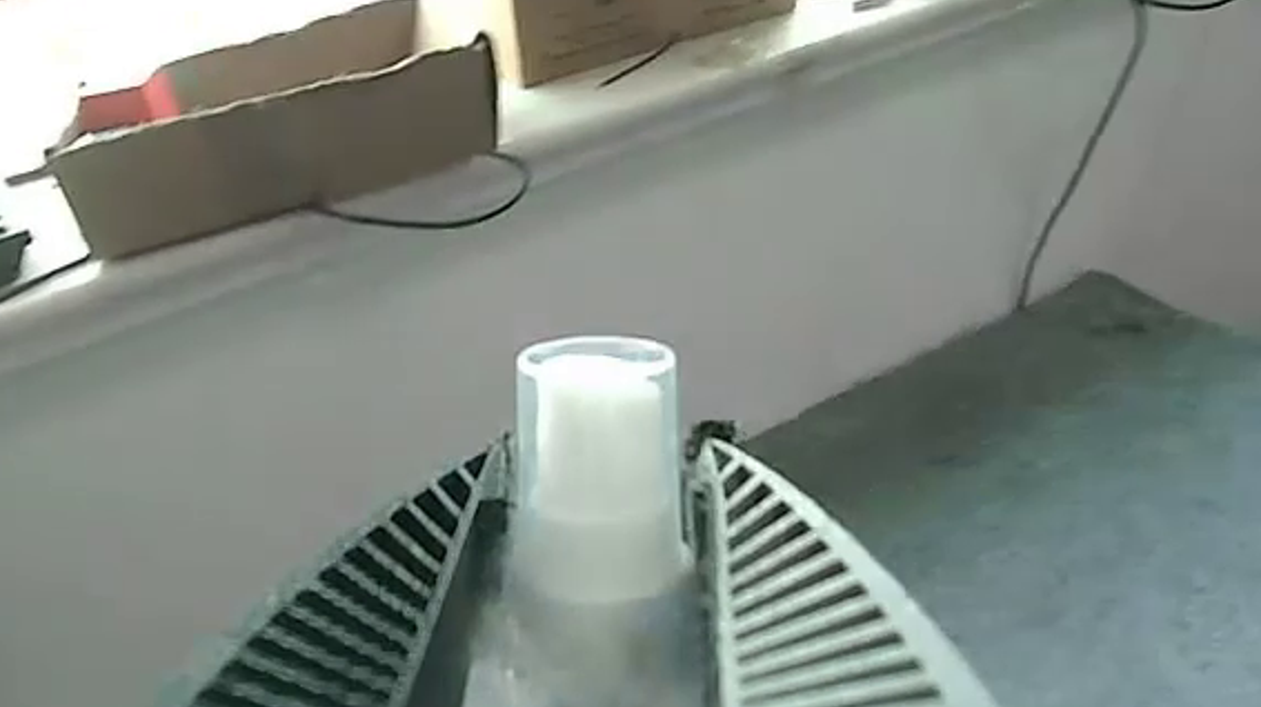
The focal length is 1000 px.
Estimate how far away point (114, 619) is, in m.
0.51
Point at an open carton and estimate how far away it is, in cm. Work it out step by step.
Position in the image: (285, 147)
Edges: (63, 187), (492, 63)
Size in pixels = sqrt((492 - 63)^2 + (187 - 63)^2) = 447 px
Real size ≈ 18.3 cm
Depth = focal length * real size / size in pixels = 1000 * 18.3 / 447 = 40.9 cm
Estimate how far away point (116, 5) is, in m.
0.82
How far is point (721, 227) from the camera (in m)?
0.60
